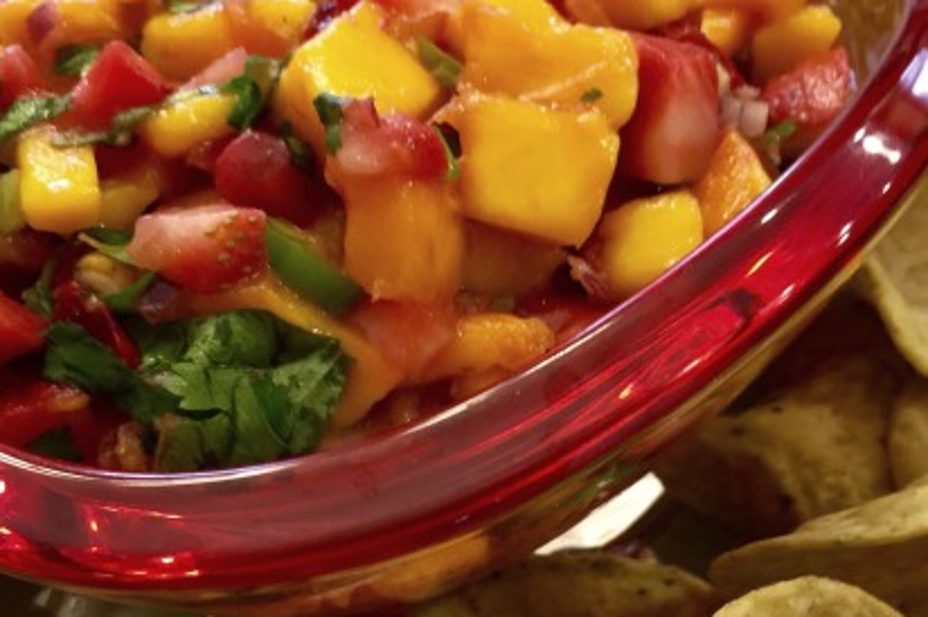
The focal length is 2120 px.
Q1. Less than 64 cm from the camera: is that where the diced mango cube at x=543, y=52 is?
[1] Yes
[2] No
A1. [1] Yes

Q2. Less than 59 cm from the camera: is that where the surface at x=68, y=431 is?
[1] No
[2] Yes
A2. [2] Yes

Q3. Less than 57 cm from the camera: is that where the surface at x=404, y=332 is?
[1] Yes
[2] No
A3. [1] Yes

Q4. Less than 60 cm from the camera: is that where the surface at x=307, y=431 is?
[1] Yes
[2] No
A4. [1] Yes

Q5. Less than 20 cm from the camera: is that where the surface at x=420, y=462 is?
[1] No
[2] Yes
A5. [1] No

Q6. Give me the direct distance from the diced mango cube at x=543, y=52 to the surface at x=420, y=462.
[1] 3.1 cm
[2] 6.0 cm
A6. [2] 6.0 cm

